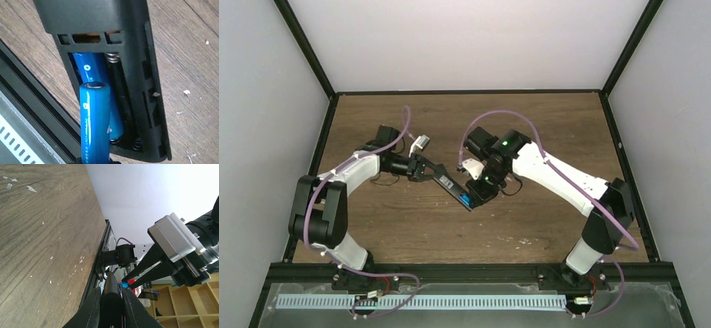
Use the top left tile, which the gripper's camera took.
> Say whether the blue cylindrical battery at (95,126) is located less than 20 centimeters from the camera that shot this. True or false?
true
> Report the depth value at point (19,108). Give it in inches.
12.7 inches
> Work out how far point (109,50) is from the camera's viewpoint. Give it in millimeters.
78 millimeters
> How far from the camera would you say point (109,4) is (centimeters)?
6.7 centimeters
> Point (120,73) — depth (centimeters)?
8.7 centimeters
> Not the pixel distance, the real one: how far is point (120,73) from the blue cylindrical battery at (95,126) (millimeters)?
21 millimeters
